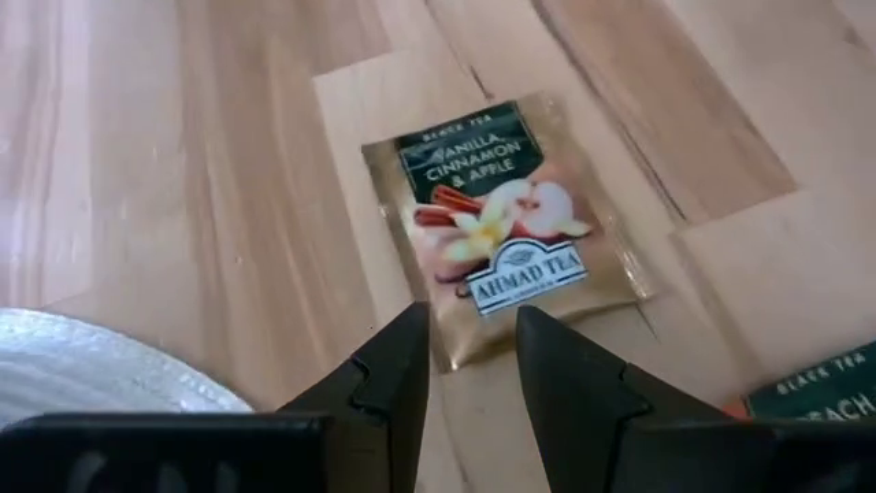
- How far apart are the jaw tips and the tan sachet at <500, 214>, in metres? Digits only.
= 0.041
